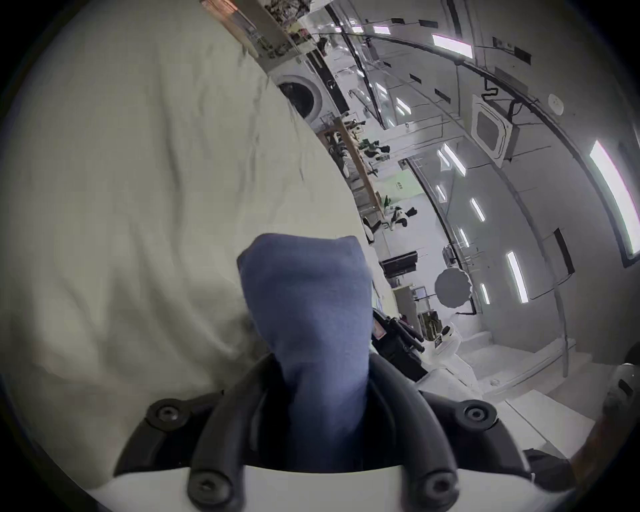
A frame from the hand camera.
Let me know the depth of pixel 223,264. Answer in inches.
7.3 inches
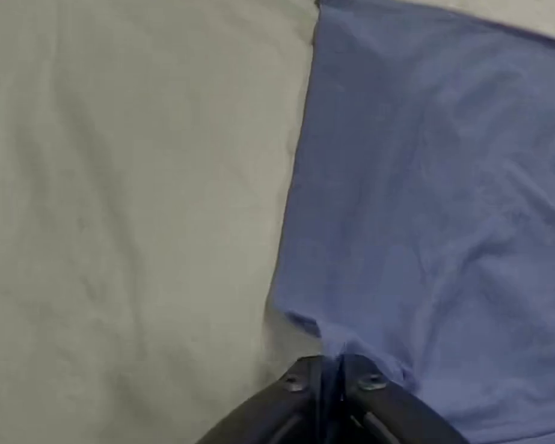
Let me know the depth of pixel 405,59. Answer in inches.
11.3 inches
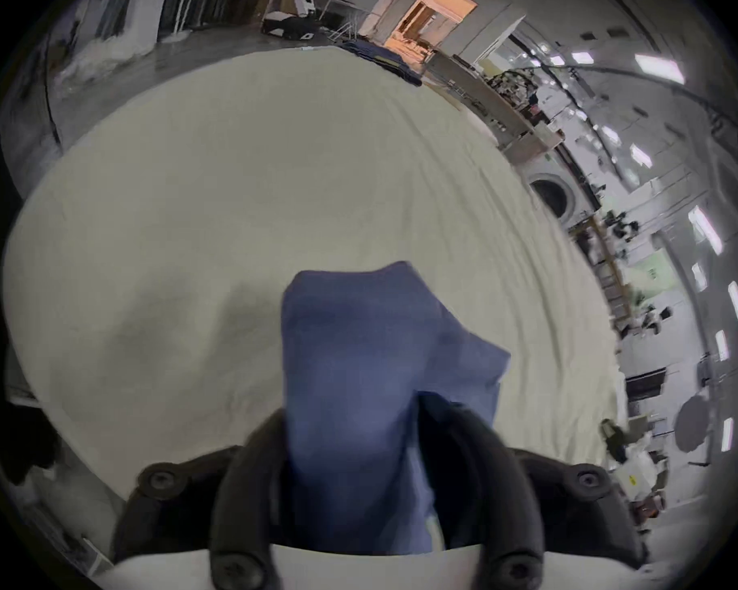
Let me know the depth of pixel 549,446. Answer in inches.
11.0 inches
